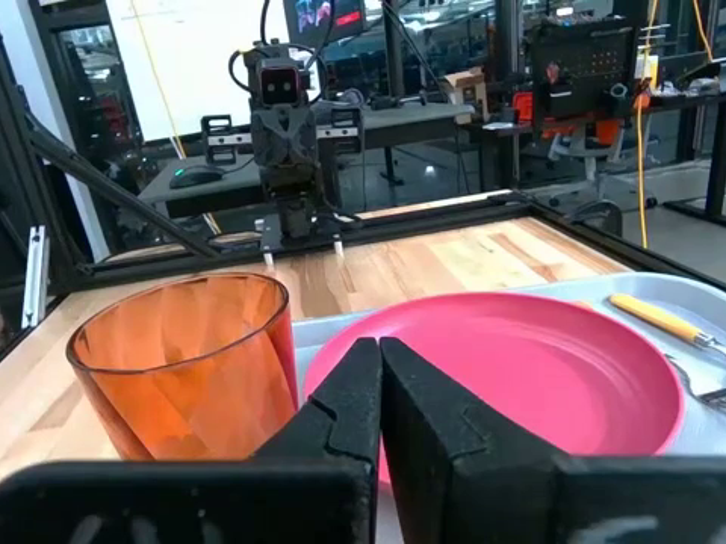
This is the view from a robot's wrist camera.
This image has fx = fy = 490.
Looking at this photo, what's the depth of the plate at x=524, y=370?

15.7 in

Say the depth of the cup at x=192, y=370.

6.5 in

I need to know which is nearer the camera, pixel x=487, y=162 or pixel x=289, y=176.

pixel x=289, y=176

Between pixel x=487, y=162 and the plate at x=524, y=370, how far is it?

114.2 in

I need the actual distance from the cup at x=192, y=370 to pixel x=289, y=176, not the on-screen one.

22.5 in

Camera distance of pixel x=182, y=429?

6.6 in

